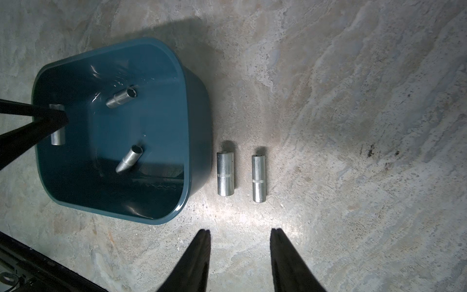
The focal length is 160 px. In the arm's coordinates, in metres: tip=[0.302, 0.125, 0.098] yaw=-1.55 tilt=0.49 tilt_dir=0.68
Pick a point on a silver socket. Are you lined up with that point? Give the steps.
Silver socket: at (226, 186)
Going straight down, the gripper lands at: (262, 189)
Gap right in the picture ~ -0.039 m
Gap up in the picture ~ 0.000 m
Picture right, in the arm's axes = (cos(yaw), sin(yaw)) = (cos(-1.55), sin(-1.55)) = (0.021, -1.000)
Picture up, in the arm's axes = (-sin(yaw), cos(yaw)) = (1.000, 0.021)
Move = gap right * picture right + gap up * picture up = -0.039 * (0.021, -1.000) + 0.000 * (1.000, 0.021) = (-0.001, 0.039) m
New position = tip + move = (0.302, 0.125) + (-0.001, 0.039) = (0.301, 0.164) m
Distance to move = sqrt((-0.001)**2 + 0.039**2) = 0.039 m
Lined up (within 0.02 m)? 0.039 >= 0.02, so no
